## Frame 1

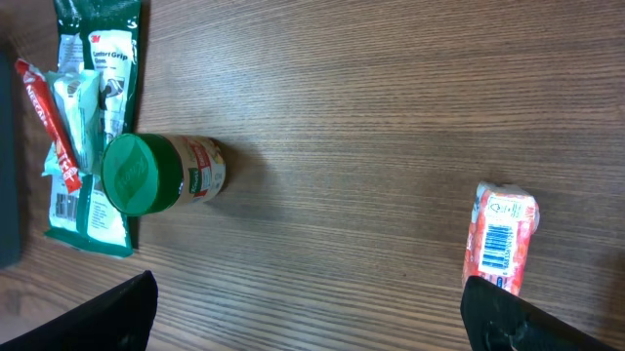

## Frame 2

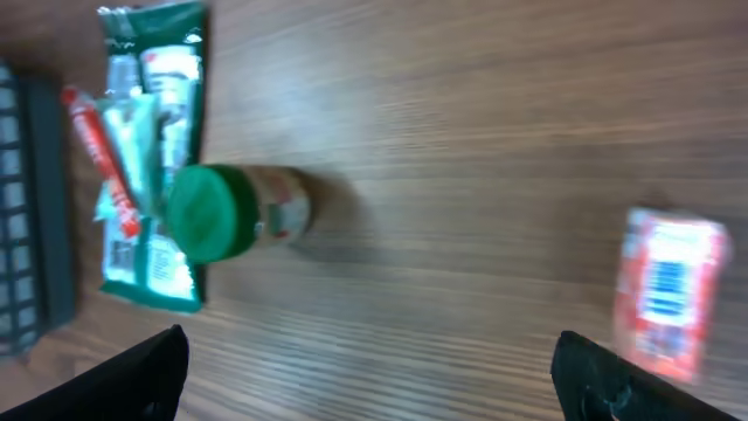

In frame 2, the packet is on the right.
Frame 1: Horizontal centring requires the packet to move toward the left.
